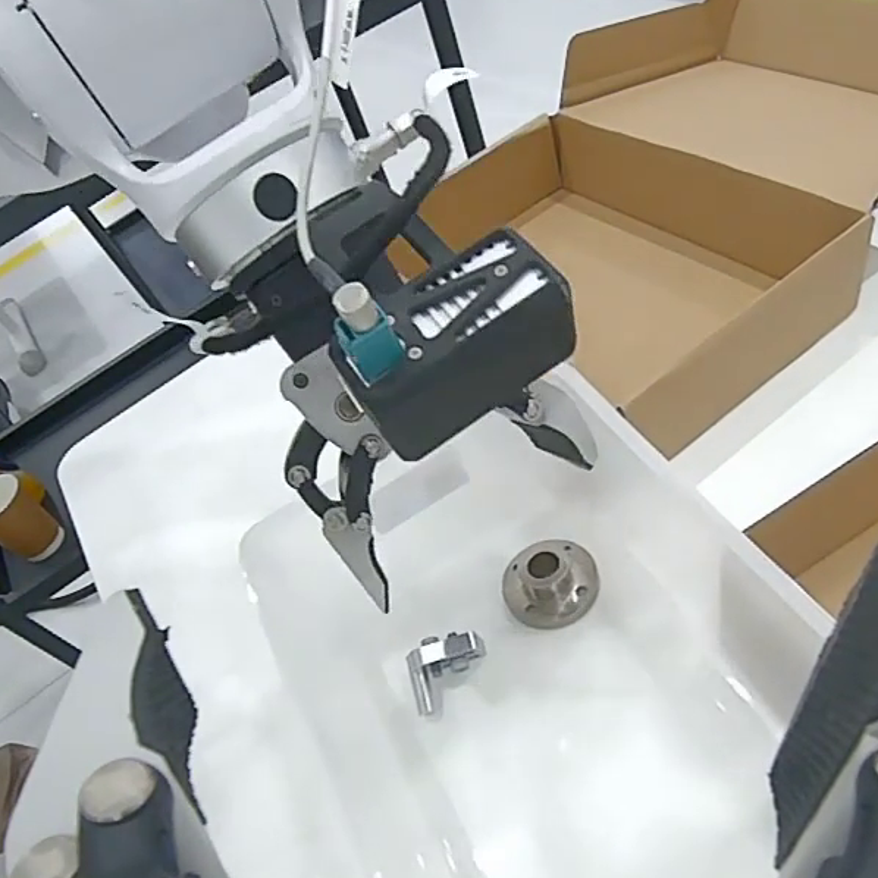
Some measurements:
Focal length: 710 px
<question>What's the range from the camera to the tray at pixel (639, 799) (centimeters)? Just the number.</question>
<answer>32.5</answer>
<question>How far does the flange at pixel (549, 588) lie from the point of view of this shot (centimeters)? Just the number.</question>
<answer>38.3</answer>
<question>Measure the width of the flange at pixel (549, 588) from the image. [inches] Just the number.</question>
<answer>2.2</answer>
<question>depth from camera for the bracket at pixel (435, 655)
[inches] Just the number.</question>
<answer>14.8</answer>
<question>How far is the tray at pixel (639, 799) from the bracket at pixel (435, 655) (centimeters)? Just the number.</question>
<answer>12.6</answer>
